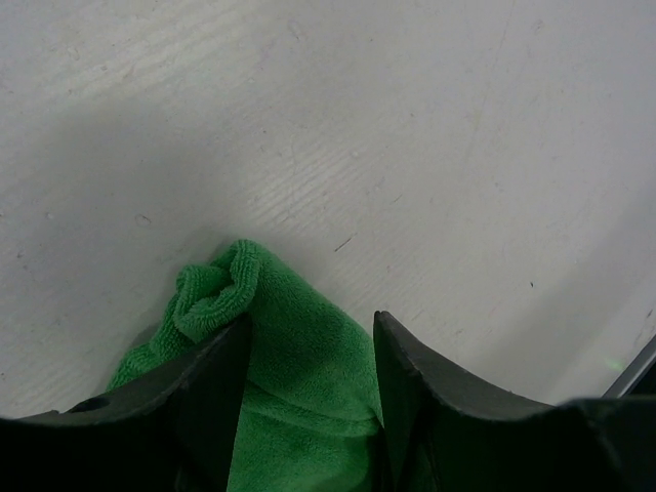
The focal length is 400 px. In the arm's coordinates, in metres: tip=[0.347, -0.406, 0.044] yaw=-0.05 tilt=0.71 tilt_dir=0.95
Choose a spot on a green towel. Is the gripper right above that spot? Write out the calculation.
Green towel: pixel (311, 419)
Spot straight below the gripper: (302, 305)
Error right in the picture ≈ 0.004 m
Error up in the picture ≈ -0.055 m
Picture right, in the arm's axes = (cos(yaw), sin(yaw)) = (cos(-0.05), sin(-0.05)) = (0.999, -0.050)
Picture up, in the arm's axes = (-sin(yaw), cos(yaw)) = (0.050, 0.999)
Move = error right × picture right + error up × picture up = 0.004 × (0.999, -0.050) + (-0.055) × (0.050, 0.999) = (0.001, -0.055) m
Goal = tip + move = (0.347, -0.406) + (0.001, -0.055) = (0.348, -0.461) m
Distance to move = √(0.001² + (-0.055)²) = 0.055 m
Lined up (within 0.02 m)? 0.055 ≥ 0.02, so no
